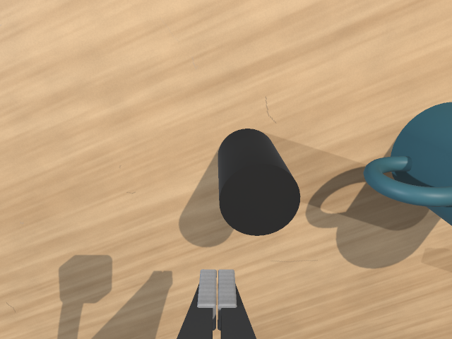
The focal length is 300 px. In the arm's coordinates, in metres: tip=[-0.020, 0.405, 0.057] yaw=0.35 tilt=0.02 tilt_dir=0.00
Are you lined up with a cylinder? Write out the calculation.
Cylinder: pixel (255, 184)
Going straight down, the gripper lands at: (216, 186)
Error right in the image ≈ 0.018 m
Error up in the image ≈ 0.033 m
Image right, in the arm's axes = (cos(yaw), sin(yaw)) = (cos(0.35), sin(0.35)) = (0.939, 0.343)
Image up, in the arm's axes = (-sin(yaw), cos(yaw)) = (-0.343, 0.939)
Move = error right × image right + error up × image up = 0.018 × (0.939, 0.343) + 0.033 × (-0.343, 0.939) = (0.006, 0.037) m
New position = tip + move = (-0.020, 0.405) + (0.006, 0.037) = (-0.014, 0.442) m
Distance to move = √(0.006² + 0.037²) = 0.037 m
Lined up (within 0.02 m)? 0.037 ≥ 0.02, so no
